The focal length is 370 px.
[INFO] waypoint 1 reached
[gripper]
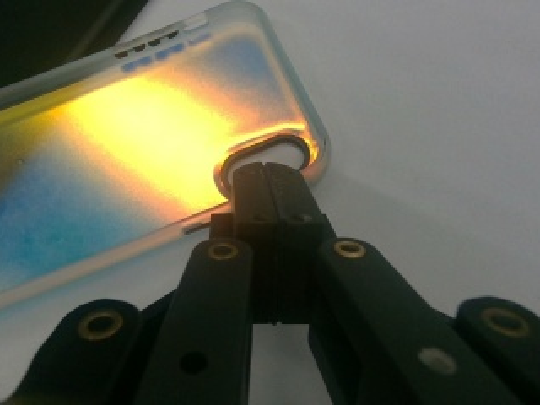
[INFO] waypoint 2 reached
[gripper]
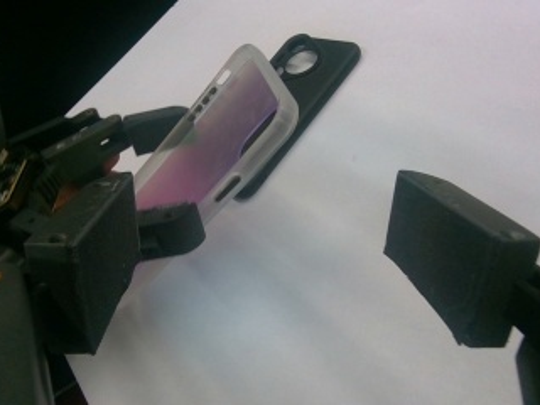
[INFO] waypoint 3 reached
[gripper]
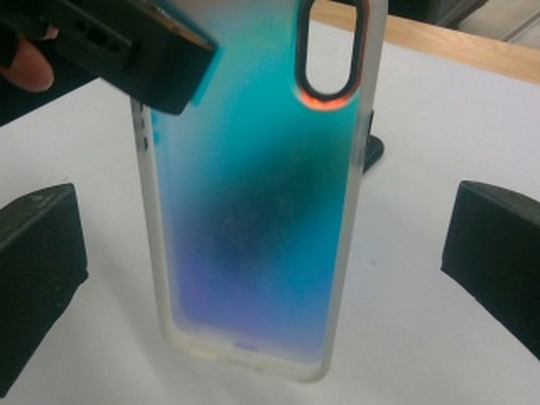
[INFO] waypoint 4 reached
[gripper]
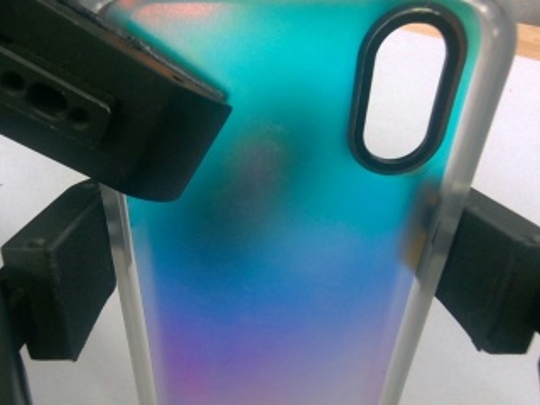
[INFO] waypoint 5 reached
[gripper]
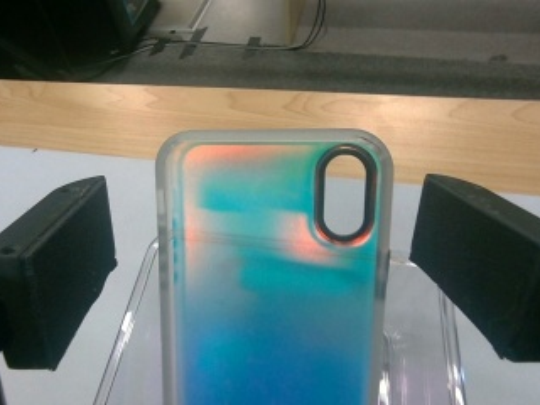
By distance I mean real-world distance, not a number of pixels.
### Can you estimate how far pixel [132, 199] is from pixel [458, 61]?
around 159.3 cm

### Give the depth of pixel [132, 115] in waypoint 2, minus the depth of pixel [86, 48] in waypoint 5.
-118.9 cm

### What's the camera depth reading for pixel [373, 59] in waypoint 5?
around 151.4 cm

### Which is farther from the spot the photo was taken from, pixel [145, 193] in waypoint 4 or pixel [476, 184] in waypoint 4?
pixel [476, 184] in waypoint 4

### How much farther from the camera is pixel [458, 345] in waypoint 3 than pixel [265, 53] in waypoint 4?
14.4 cm

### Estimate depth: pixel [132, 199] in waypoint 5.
around 23.2 cm

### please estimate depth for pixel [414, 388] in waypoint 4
around 17.9 cm

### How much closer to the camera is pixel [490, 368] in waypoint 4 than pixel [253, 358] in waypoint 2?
3.3 cm

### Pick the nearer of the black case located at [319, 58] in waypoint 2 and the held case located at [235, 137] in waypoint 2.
the held case

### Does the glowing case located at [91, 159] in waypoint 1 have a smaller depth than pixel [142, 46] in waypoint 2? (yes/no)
yes

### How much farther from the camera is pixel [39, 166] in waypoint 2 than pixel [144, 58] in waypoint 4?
12.5 cm

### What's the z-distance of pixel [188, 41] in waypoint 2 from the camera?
around 45.0 cm

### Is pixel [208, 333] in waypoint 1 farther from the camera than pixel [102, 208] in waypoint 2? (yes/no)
no

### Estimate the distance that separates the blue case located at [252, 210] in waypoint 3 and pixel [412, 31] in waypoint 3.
around 46.1 cm

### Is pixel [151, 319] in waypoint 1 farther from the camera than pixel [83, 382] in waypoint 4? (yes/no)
no

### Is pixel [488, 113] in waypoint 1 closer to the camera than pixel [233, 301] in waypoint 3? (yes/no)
yes

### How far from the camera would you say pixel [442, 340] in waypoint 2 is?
around 18.6 cm

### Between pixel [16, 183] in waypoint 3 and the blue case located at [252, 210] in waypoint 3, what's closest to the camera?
the blue case located at [252, 210] in waypoint 3

